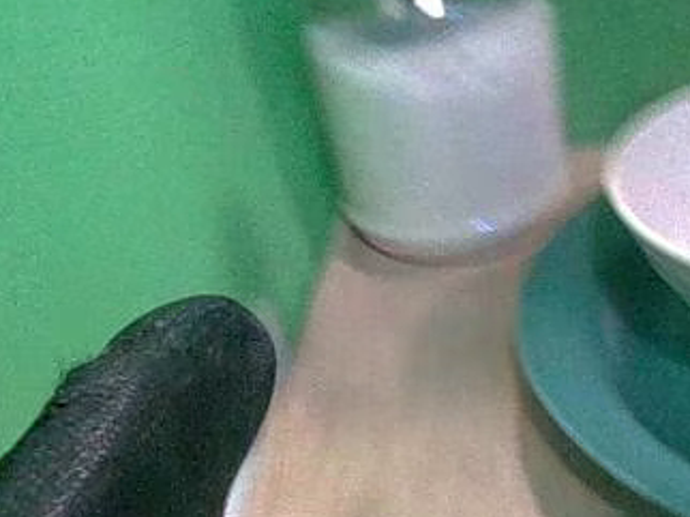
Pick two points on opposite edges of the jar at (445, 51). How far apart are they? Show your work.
Physical size ≈ 9.9 cm
Edges: (315, 77), (553, 30)
Size in pixels = sqrt((553 - 315)^2 + (77 - 30)^2) = 243 px
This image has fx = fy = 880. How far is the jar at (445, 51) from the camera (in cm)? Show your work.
Distance from the camera = focal length * physical size / size in pixels = 880 * 9.9 / 243 = 35.9 cm
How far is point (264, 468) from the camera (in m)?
0.292
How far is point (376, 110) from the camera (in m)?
0.348
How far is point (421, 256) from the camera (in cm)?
38.0
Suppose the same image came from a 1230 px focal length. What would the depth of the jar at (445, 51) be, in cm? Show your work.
Distance from the camera = focal length * physical size / size in pixels = 1230 * 9.9 / 243 = 50.1 cm
